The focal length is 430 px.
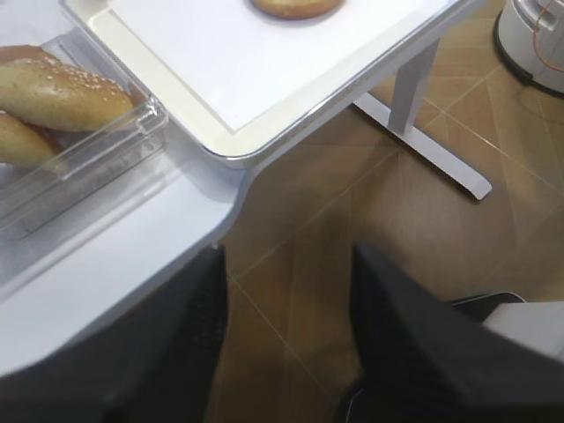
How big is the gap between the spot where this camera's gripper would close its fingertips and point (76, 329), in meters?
0.194

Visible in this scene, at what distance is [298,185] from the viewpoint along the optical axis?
1.288 m

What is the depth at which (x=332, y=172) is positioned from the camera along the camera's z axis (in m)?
1.302

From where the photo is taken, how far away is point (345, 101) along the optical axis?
1.075ft

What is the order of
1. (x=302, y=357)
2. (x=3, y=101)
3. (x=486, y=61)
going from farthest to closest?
(x=486, y=61)
(x=302, y=357)
(x=3, y=101)

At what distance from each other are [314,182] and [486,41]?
2.731 ft

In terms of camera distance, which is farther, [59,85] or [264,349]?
[264,349]

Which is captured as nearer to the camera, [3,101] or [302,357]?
[3,101]

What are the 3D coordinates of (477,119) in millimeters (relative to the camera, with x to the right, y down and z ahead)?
(607, -226, 1359)

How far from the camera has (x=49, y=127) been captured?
261 millimetres

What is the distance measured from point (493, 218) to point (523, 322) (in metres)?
0.505

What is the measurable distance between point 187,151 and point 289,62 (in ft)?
0.376

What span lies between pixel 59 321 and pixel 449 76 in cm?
146.6

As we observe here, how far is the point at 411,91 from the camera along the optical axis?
3.781 feet

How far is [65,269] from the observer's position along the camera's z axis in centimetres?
28.0

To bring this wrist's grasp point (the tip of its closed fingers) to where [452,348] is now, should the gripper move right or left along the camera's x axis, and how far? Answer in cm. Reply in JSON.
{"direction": "right", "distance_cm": 2.5}

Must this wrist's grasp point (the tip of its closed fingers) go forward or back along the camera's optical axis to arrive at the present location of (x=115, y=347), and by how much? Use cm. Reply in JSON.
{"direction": "back", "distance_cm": 5.2}

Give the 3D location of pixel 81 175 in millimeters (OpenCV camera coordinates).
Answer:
(-126, -10, 272)

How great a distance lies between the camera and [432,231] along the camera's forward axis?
1178 mm

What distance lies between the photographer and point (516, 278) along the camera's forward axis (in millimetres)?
1095

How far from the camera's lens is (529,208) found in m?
1.192

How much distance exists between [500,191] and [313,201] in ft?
1.727

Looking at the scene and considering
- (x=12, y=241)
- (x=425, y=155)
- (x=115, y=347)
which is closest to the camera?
(x=115, y=347)

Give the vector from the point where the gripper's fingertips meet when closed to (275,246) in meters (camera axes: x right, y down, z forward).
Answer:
(-0.022, 0.123, 1.067)

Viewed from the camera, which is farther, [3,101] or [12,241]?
[12,241]

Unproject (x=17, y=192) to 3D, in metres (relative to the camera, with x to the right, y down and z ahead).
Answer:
(-0.153, 0.001, 0.251)

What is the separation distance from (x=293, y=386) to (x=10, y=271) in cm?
84.4
